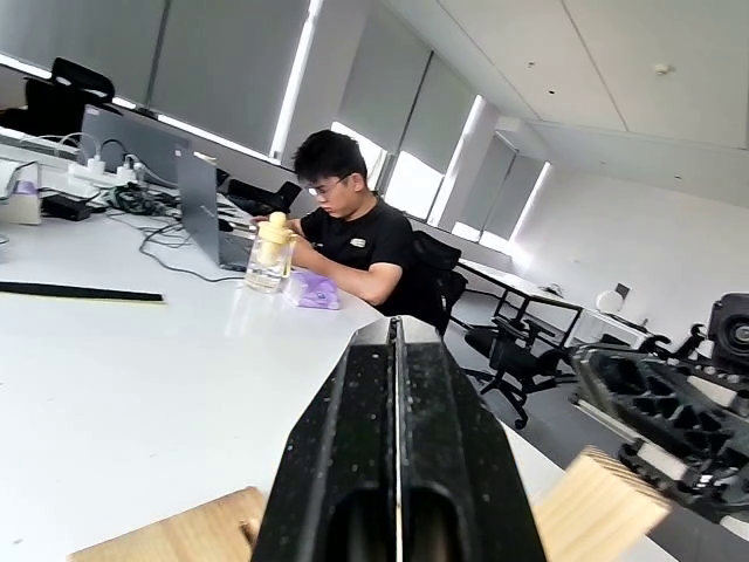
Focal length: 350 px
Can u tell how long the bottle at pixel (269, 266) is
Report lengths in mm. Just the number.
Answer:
177
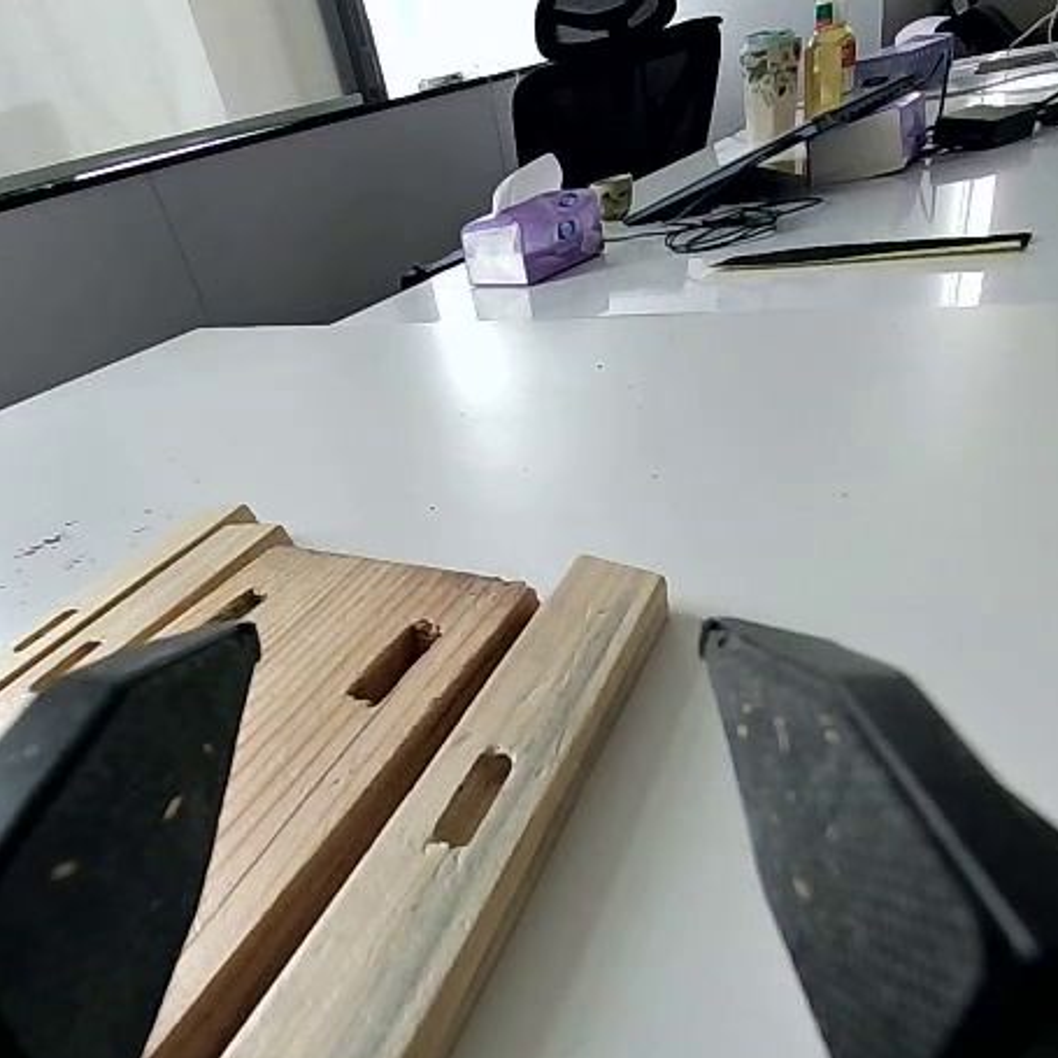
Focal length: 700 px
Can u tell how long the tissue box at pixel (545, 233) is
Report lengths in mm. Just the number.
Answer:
145
